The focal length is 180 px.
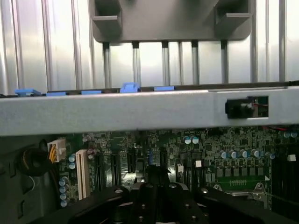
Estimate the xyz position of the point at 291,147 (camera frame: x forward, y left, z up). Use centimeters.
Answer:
(23.1, -18.1, -4.2)

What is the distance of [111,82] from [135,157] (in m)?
0.104

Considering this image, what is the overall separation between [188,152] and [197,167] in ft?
0.070

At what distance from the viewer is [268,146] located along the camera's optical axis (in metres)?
0.234

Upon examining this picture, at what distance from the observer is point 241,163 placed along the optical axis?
0.234 meters

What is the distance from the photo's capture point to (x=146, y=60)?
24.7cm

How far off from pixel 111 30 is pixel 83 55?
5.1cm

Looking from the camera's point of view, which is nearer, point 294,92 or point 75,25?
point 294,92

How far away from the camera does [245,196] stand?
23.4cm

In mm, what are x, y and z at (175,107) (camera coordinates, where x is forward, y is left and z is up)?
(81, -11, 3)

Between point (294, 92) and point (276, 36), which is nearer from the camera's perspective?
point (294, 92)

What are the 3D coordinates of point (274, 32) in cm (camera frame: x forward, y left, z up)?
(24.7, -17.0, 11.1)

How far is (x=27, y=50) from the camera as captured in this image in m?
0.243

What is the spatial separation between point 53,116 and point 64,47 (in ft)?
0.653

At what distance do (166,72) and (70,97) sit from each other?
184mm

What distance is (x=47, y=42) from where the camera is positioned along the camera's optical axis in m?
0.243

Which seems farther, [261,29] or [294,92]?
[261,29]

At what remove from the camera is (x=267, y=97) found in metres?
0.082

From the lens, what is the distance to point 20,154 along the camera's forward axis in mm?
177

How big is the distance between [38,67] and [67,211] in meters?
0.226

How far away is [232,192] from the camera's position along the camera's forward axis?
23.2 centimetres
